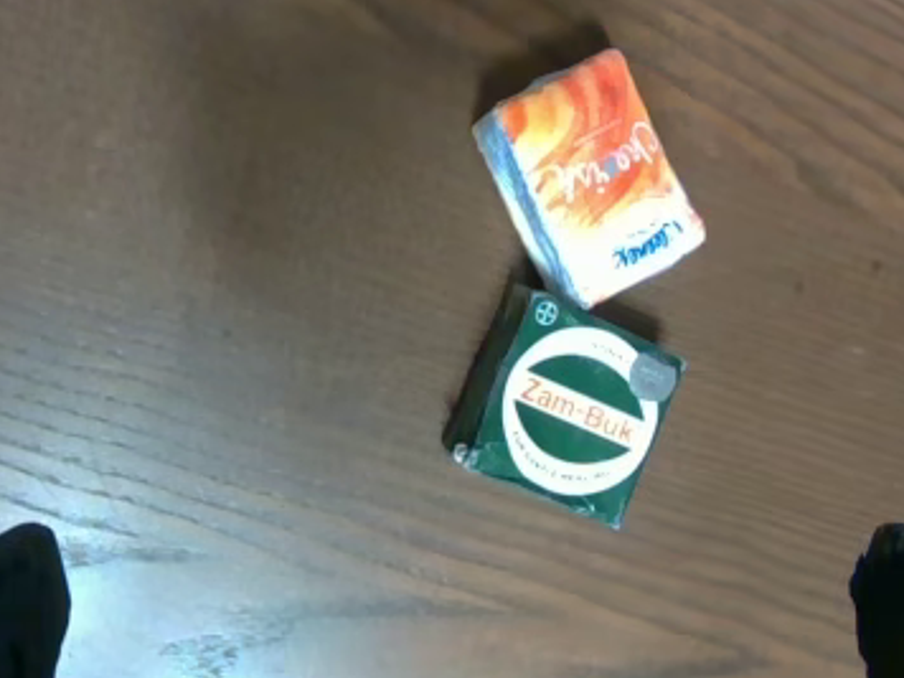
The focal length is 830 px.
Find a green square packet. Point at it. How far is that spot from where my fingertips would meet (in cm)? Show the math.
Where the fingertips would meet: pixel (444, 573), depth ≈ 9.5 cm
Green square packet: pixel (567, 392), depth ≈ 26.9 cm
Forward = object depth − fingertip depth = 26.9 − 9.5 = 17.4 cm
Right of the fingertips ≈ 3.8 cm
Down from the fingertips ≈ 0.2 cm
Total distance = √(forward² + right² + down²) = √(17.4² + 3.8² + 0.2²) = 17.8 cm
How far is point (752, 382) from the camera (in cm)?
31.9
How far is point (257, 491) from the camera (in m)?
0.27
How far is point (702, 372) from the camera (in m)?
0.31
